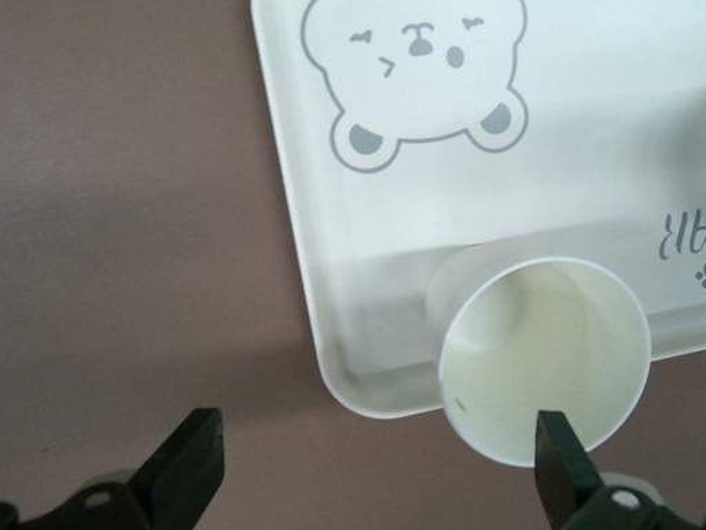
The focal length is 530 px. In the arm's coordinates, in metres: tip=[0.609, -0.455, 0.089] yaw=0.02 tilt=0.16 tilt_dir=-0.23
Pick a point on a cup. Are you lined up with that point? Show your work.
Cup: at (545, 364)
Where the gripper would land: (361, 344)
Error right in the picture: about 0.083 m
Error up in the picture: about -0.008 m
Picture right, in the arm's axes = (cos(yaw), sin(yaw)) = (cos(0.02), sin(0.02)) = (1.000, 0.020)
Picture up, in the arm's axes = (-sin(yaw), cos(yaw)) = (-0.020, 1.000)
Move = error right * picture right + error up * picture up = 0.083 * (1.000, 0.020) + (-0.008) * (-0.020, 1.000) = (0.083, -0.006) m
Target = tip + move = (0.609, -0.455) + (0.083, -0.006) = (0.692, -0.461) m
Length of the move = sqrt(0.083^2 + (-0.006)^2) = 0.083 m
Lined up (within 0.02 m)? 0.083 >= 0.02, so no
